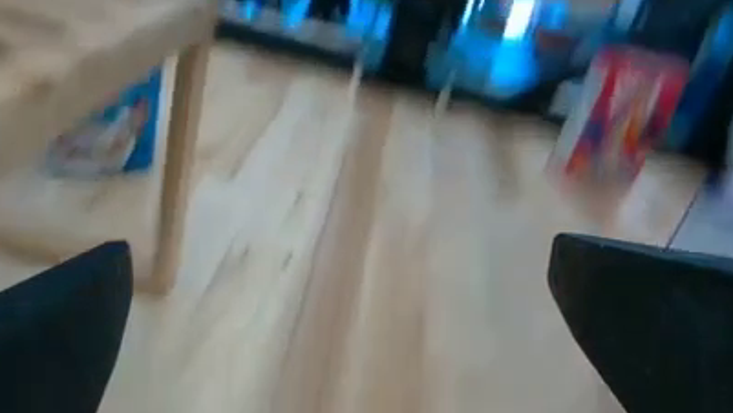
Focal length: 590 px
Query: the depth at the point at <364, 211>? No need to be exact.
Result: approximately 47cm
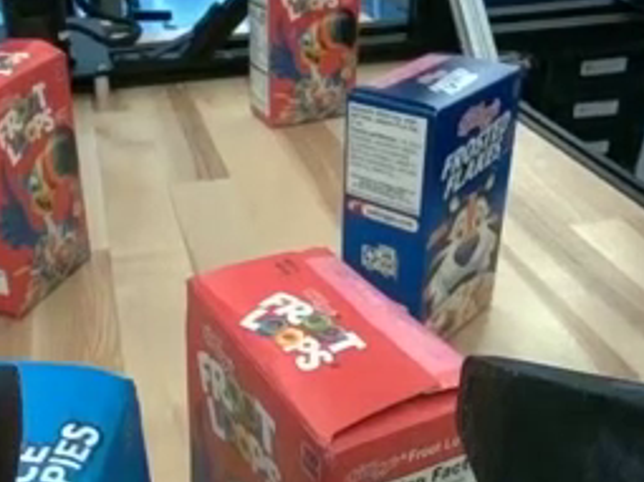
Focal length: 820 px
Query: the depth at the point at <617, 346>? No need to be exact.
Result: approximately 42cm
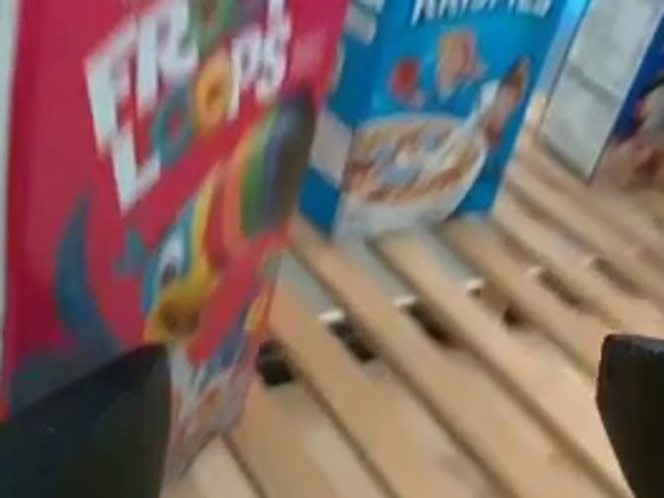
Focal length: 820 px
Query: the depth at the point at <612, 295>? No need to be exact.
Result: approximately 27cm
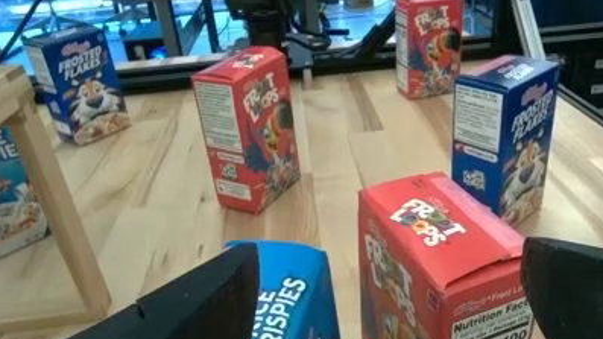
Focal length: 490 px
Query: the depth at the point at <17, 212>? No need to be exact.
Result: approximately 42cm
